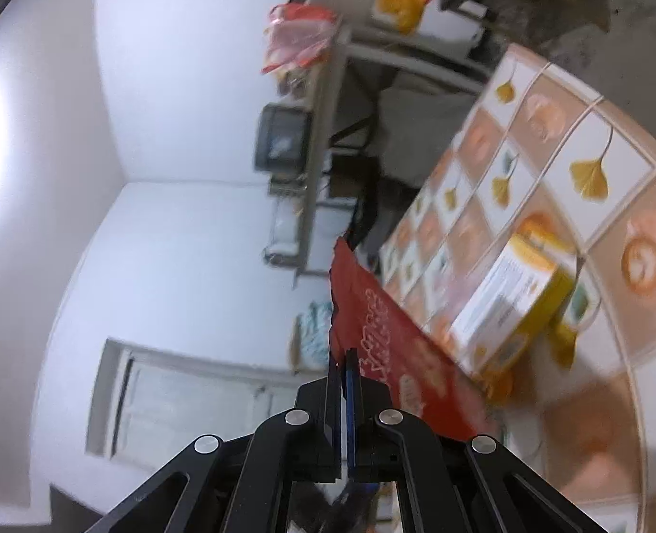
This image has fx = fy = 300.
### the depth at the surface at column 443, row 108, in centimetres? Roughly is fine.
120cm.

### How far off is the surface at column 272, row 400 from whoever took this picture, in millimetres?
1871mm.

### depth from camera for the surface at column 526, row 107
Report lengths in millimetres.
258mm.

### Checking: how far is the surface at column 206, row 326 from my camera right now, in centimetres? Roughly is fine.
187cm.

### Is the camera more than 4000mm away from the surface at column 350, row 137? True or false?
False.

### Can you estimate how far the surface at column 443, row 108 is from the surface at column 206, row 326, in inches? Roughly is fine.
76in.

